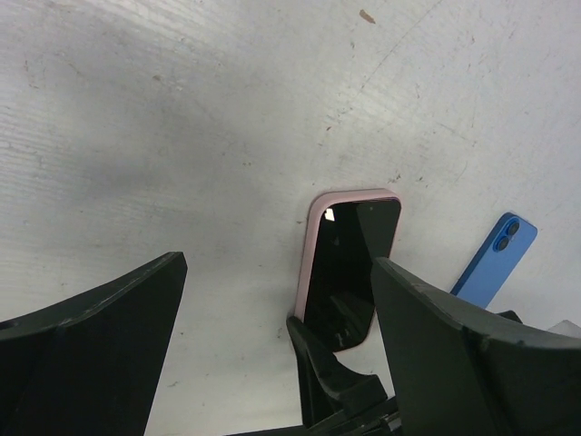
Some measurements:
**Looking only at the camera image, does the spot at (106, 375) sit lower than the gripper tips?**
Yes.

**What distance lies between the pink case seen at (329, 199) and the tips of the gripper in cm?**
Estimated at 10.9 centimeters.

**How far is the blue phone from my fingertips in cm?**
Around 31.3 centimeters, I'd say.

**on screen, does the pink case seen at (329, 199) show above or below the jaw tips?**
The pink case seen at (329, 199) appears above the jaw tips in the image.

